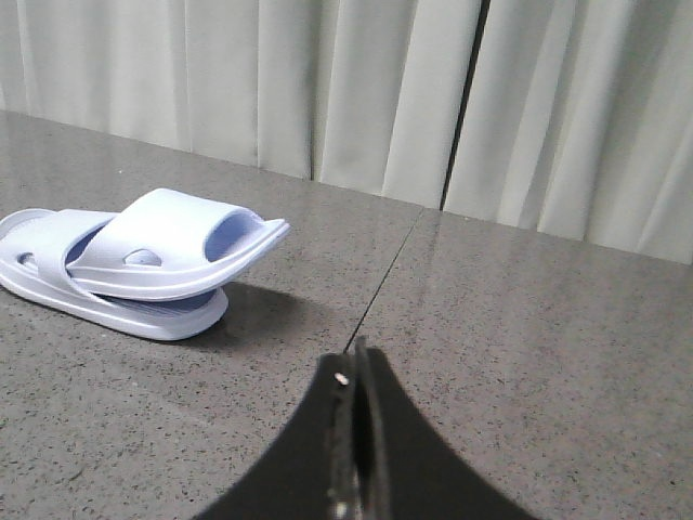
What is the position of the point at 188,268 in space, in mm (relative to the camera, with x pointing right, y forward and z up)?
(-110, 381, -15)

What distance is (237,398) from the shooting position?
0.37m

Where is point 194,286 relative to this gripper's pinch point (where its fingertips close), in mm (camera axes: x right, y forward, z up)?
(-109, 263, 4)

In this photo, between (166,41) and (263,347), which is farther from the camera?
(166,41)

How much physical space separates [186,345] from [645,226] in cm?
58.8

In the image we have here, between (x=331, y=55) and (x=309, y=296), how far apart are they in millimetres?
385

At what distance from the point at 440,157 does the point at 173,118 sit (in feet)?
1.38

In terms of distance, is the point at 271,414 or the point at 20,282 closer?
the point at 271,414

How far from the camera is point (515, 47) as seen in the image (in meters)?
0.66

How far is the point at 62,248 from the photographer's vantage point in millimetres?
428

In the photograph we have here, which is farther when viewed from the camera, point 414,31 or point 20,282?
point 414,31

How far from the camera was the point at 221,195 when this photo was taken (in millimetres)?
708

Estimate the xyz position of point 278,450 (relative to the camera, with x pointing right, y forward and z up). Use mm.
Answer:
(-9, 77, -29)

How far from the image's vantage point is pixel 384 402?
0.294 feet

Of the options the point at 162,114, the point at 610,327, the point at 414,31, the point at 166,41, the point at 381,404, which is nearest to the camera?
the point at 381,404

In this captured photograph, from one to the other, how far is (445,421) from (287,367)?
12.2 cm

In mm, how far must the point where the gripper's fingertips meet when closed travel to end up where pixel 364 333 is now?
346

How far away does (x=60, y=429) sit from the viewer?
0.33m

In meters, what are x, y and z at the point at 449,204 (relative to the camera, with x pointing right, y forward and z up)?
(0.151, 0.758, 0.062)

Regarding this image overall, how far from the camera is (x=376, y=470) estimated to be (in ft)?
0.24

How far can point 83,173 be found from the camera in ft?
2.35

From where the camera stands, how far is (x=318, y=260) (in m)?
0.57

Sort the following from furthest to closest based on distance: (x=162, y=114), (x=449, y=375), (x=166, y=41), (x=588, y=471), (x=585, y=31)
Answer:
1. (x=162, y=114)
2. (x=166, y=41)
3. (x=585, y=31)
4. (x=449, y=375)
5. (x=588, y=471)

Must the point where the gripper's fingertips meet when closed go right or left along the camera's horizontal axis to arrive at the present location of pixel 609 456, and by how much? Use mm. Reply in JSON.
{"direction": "right", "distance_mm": 177}

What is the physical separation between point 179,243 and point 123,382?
10.4 centimetres

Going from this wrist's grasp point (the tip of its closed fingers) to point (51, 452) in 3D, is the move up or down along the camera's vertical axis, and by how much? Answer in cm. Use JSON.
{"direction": "down", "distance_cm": 8.8}

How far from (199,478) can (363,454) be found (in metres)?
0.26
